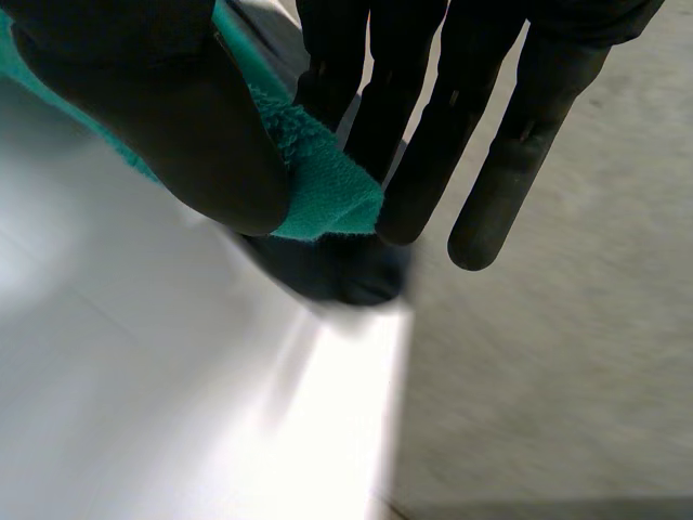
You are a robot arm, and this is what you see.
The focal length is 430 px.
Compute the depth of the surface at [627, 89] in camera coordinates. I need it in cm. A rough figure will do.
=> Maybe 55 cm.
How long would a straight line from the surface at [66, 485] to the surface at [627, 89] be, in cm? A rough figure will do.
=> That's roughly 69 cm.
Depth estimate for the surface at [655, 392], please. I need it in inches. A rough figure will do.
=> I'd estimate 29 in.
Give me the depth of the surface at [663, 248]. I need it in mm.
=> About 644 mm from the camera.
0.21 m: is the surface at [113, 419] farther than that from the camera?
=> No
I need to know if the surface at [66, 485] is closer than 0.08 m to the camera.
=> No
